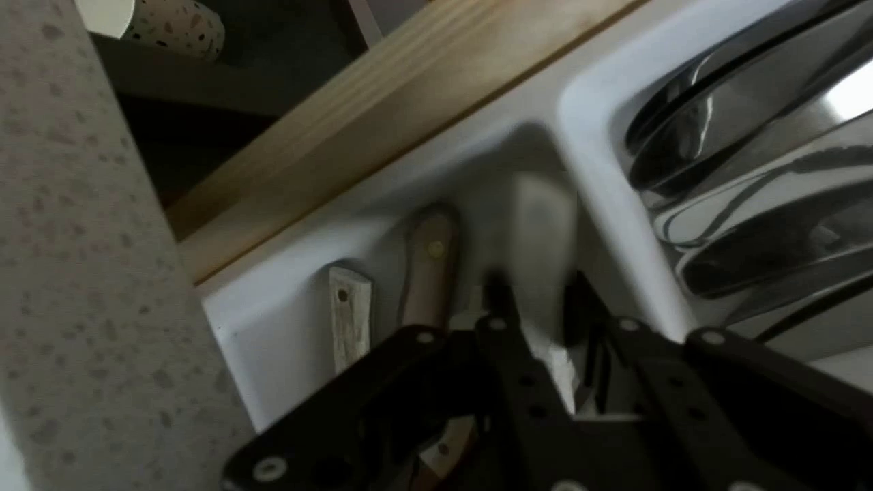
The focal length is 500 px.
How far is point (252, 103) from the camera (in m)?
0.178
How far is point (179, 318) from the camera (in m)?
0.098
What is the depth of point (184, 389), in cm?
9.3
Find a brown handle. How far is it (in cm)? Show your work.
Position in the image: (434, 232)
Edge pixels: (407, 264), (455, 268)
Size in pixels = sqrt((455 - 407)^2 + (268 - 264)^2) = 48 px
Real size ≈ 1.9 cm
Depth = focal length * real size / size in pixels = 500 * 1.9 / 48 = 19.8 cm
